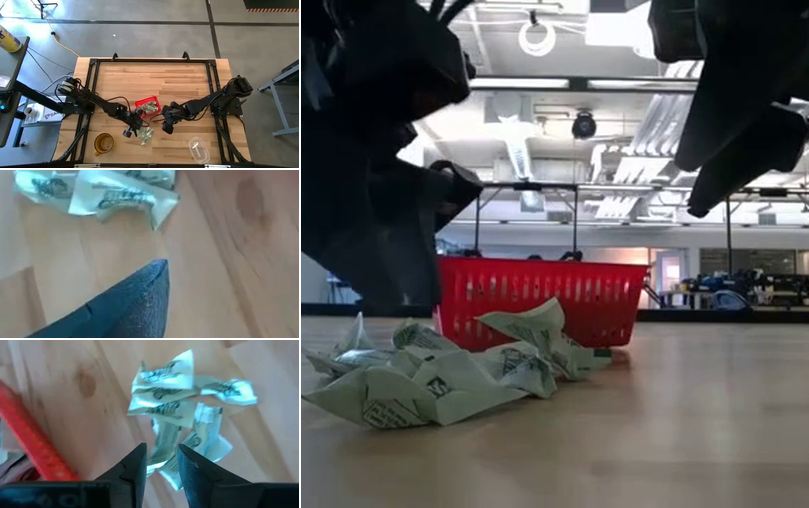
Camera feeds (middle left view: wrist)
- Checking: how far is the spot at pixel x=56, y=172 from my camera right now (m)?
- 0.259 m
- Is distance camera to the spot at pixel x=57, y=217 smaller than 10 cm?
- No
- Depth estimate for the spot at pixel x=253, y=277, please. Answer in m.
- 0.199 m
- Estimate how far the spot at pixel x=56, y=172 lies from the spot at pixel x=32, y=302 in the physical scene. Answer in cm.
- 9.0 cm
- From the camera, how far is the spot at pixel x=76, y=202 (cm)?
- 22.1 cm
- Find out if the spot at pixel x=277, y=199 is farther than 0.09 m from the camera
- Yes
